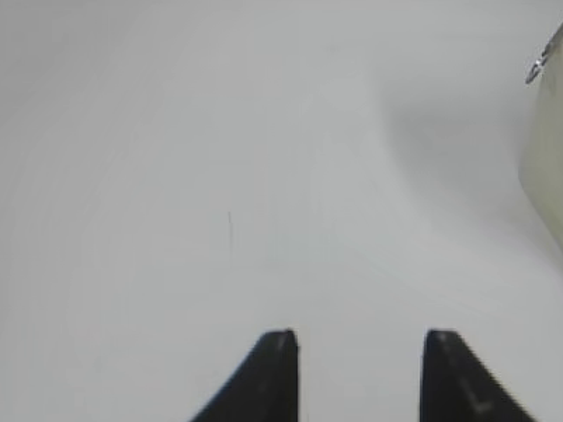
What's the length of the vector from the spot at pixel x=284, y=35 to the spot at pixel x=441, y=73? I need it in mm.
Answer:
139 mm
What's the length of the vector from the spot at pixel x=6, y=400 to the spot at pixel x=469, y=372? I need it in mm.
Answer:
323 mm
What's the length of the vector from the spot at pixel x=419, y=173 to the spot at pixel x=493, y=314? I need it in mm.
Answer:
122 mm
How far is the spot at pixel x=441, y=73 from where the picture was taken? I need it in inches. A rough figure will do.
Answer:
22 in
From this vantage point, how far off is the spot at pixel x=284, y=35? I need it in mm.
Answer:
592 mm
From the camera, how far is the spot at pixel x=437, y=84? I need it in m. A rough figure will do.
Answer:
0.54 m
